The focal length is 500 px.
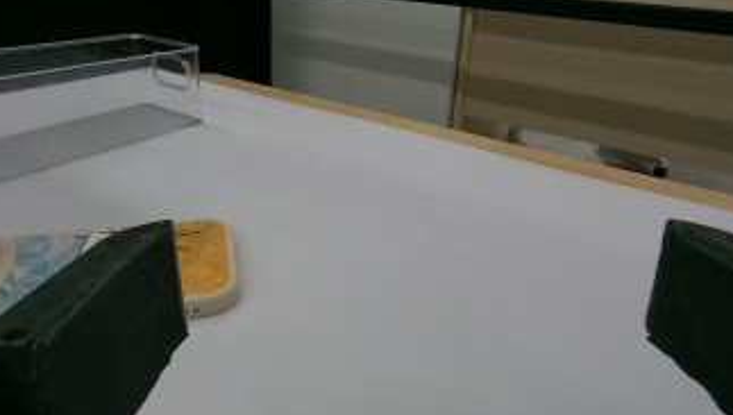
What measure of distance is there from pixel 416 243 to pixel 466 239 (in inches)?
1.30

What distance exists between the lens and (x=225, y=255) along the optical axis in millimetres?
263

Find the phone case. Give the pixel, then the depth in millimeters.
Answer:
(30, 266), 247 millimeters

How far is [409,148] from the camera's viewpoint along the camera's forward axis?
1.486 ft

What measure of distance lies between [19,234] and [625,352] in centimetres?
34.0

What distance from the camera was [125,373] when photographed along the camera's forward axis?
7.3cm

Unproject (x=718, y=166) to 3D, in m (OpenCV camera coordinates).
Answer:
(0.918, -0.106, 1.268)

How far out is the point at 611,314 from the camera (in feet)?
0.825

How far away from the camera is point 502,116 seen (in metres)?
1.542

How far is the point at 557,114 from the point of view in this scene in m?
1.445

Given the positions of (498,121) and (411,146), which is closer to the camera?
(411,146)

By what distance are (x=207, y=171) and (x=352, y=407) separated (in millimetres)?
254

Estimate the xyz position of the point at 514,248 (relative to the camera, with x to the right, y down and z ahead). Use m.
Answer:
(0.092, 0.025, 0.305)

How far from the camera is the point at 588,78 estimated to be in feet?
4.454

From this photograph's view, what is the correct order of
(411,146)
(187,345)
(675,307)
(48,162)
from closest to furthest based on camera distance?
1. (675,307)
2. (187,345)
3. (48,162)
4. (411,146)

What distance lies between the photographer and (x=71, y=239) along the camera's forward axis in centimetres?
27.1

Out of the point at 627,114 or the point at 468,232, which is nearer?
the point at 468,232

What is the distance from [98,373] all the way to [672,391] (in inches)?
8.78
